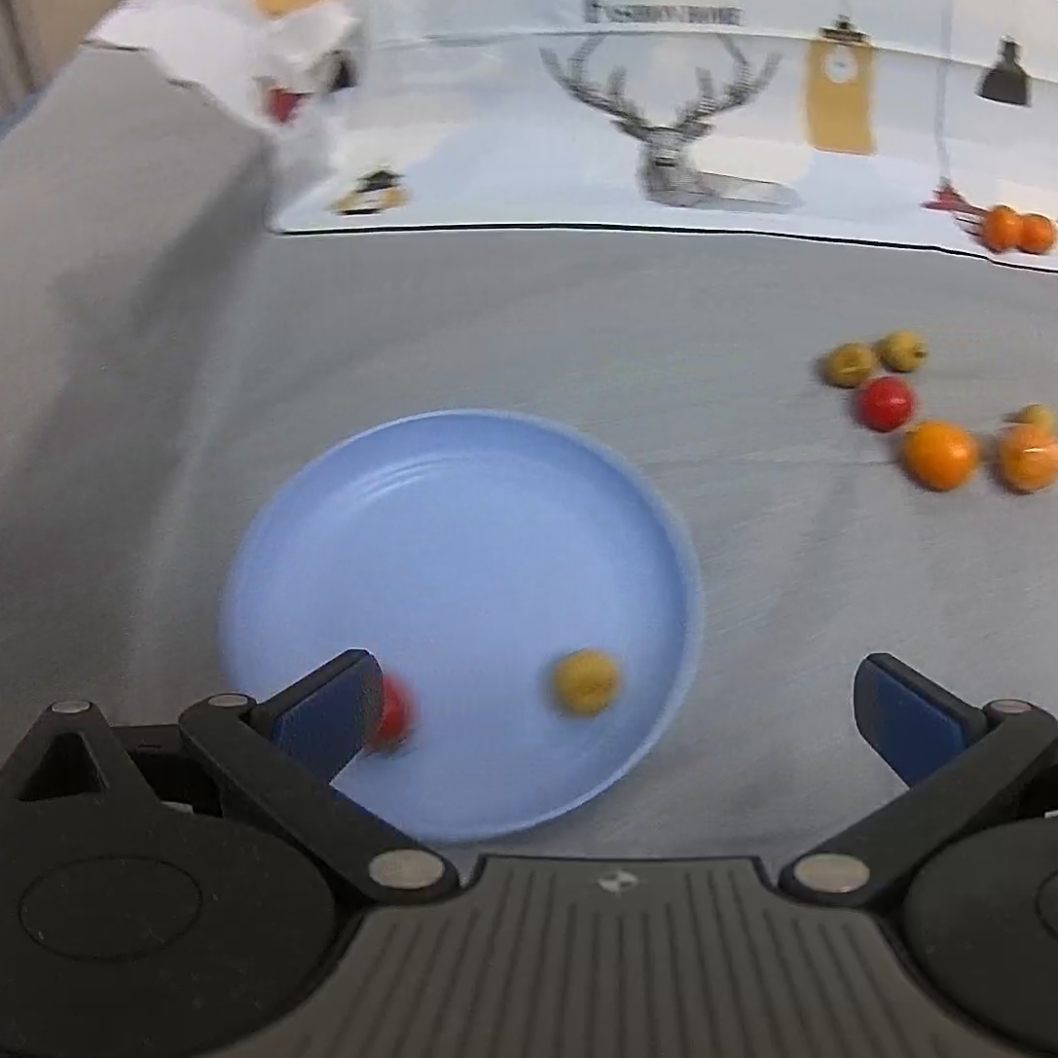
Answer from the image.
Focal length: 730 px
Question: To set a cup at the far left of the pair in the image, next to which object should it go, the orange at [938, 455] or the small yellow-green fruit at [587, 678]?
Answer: The small yellow-green fruit

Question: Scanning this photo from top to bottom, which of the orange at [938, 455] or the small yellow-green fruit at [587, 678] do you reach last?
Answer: The small yellow-green fruit

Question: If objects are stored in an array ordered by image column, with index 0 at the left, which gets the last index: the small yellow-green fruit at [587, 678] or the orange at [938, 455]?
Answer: The orange

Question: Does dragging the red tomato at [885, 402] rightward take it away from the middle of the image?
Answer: Yes

